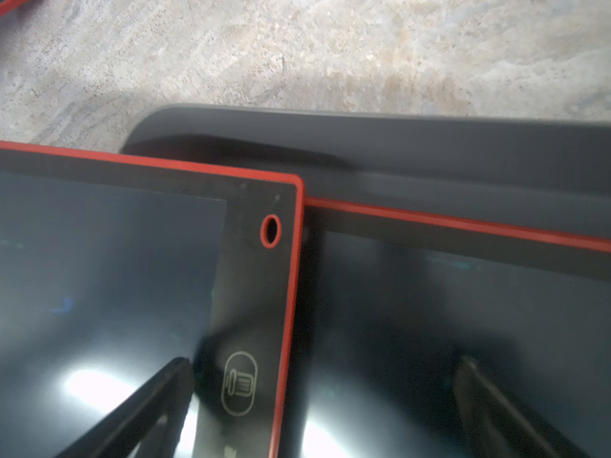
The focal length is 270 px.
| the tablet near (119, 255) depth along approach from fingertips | 1 inch. |
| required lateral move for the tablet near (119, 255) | Left. |
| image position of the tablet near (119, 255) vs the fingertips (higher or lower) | Higher. |
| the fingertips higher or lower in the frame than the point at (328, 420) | Higher. |
